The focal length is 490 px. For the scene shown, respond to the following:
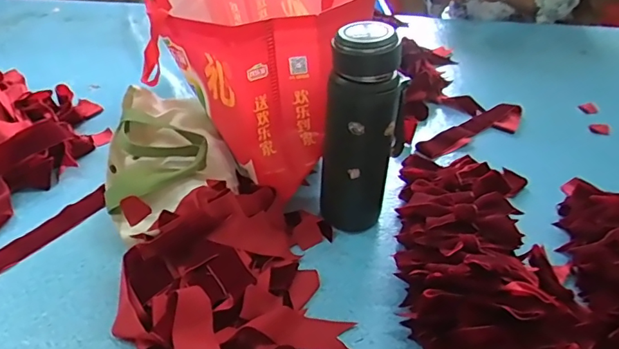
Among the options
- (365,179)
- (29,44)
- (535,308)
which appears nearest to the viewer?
(535,308)

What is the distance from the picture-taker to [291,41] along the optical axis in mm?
578

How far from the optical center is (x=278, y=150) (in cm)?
64.0

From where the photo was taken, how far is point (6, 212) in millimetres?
647

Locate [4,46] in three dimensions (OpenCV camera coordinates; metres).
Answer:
(-0.659, -0.278, 1.066)

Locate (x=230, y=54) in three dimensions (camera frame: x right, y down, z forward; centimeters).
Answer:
(-9.1, -13.7, 56.3)

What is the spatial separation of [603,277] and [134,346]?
488 mm

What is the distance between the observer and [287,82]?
0.599m

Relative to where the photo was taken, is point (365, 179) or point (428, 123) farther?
point (428, 123)

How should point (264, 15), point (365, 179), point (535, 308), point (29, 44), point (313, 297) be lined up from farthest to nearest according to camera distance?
1. point (29, 44)
2. point (264, 15)
3. point (365, 179)
4. point (313, 297)
5. point (535, 308)

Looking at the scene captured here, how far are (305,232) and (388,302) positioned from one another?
144mm

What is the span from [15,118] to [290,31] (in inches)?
17.86

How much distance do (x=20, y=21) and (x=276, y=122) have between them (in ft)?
2.998

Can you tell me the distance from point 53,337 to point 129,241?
0.426 ft

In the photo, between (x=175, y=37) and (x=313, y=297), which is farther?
(x=175, y=37)

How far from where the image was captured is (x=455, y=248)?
20.80 inches

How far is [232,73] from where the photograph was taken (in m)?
0.579

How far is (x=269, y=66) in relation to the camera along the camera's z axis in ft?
1.910

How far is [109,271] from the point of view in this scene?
1.908 feet

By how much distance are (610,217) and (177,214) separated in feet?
1.614

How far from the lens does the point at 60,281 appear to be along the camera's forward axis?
567 mm

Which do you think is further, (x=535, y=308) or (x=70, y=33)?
(x=70, y=33)

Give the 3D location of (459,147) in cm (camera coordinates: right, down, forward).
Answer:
(23.7, -4.3, 77.8)
